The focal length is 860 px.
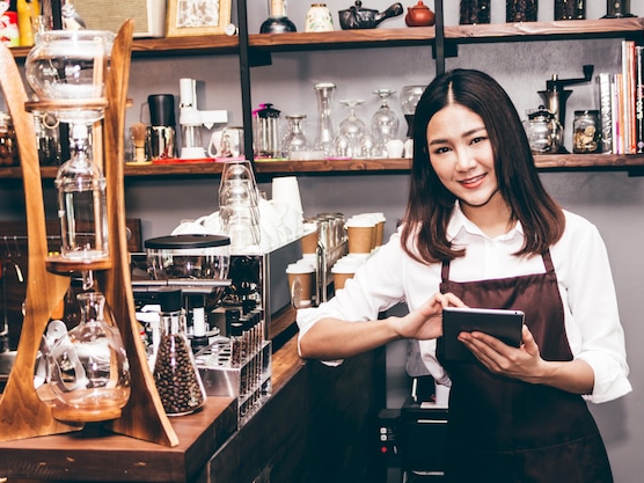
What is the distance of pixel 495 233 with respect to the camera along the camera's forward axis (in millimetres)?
2037

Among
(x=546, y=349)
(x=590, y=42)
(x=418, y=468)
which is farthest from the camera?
(x=590, y=42)

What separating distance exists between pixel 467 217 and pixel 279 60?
1.62 metres

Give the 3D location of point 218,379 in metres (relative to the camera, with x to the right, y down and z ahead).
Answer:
(-0.19, 0.26, 1.60)

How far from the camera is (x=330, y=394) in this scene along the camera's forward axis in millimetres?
2348

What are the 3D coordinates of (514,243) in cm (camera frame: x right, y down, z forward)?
(45, 1, 201)

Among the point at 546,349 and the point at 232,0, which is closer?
the point at 546,349

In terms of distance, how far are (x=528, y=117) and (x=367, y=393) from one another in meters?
1.14

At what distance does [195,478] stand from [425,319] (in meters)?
0.66

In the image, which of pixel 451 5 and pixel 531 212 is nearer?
pixel 531 212

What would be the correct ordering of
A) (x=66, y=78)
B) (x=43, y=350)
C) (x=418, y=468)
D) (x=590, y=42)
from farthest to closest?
1. (x=590, y=42)
2. (x=418, y=468)
3. (x=43, y=350)
4. (x=66, y=78)

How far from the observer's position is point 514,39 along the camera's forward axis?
10.2 feet

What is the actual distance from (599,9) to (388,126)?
0.90 meters

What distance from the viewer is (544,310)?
1933mm

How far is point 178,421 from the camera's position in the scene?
148 cm

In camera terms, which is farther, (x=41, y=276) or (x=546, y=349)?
(x=546, y=349)

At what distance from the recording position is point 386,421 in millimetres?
2791

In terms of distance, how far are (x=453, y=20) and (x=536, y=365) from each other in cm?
188

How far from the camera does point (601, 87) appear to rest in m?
2.96

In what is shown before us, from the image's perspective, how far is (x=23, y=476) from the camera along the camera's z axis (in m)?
1.42

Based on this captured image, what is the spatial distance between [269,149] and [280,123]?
23cm

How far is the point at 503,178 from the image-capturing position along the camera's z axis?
6.41ft

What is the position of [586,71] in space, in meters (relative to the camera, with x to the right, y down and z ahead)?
(0.97, -0.62, 3.14)
